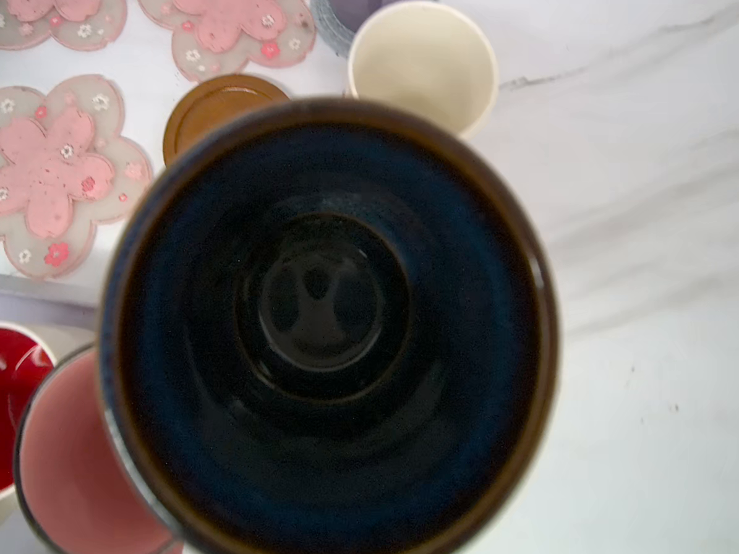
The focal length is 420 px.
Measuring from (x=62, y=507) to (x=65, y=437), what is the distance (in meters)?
0.03

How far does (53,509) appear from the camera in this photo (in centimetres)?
16.6

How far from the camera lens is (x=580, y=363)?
0.33m

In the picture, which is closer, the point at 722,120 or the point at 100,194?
the point at 100,194

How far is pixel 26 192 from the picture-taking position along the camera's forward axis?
28.3 cm

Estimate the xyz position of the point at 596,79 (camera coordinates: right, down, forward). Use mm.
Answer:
(185, -155, 367)

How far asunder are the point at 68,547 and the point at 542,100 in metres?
0.41

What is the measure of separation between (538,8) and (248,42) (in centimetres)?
25.1

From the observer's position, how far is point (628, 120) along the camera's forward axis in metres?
0.36

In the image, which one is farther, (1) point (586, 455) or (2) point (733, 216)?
(2) point (733, 216)

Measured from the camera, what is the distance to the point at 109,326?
56 millimetres

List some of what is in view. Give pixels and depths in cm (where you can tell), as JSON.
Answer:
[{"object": "cream cup", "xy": [422, 67], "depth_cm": 26.1}, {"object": "navy cup", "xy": [326, 329]}, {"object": "disc", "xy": [213, 105], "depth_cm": 30.6}]

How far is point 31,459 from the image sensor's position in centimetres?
16.3

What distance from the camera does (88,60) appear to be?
0.30 m

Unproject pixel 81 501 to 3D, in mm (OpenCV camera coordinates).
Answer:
(-130, 94, 176)

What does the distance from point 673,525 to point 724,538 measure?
0.112 ft

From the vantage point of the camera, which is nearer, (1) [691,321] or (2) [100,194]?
(2) [100,194]

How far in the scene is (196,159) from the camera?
6.1cm
